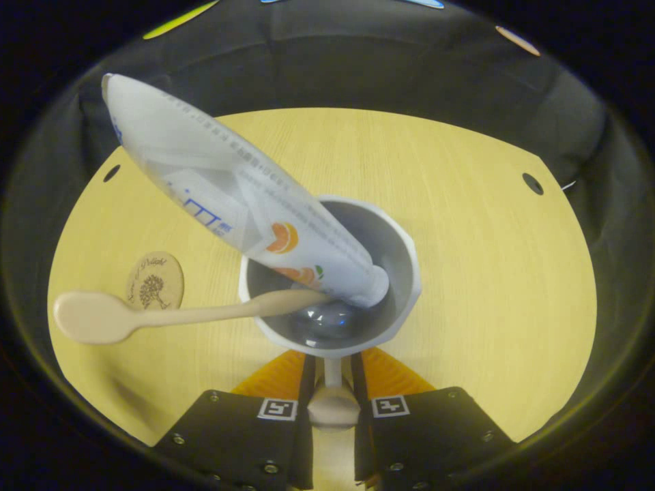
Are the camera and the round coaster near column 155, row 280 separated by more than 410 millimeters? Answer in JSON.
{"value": false}
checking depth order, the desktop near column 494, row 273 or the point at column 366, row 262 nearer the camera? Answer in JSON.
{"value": "point at column 366, row 262"}
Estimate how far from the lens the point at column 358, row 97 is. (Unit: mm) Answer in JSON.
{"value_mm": 381}
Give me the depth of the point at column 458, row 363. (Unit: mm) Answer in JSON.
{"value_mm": 149}
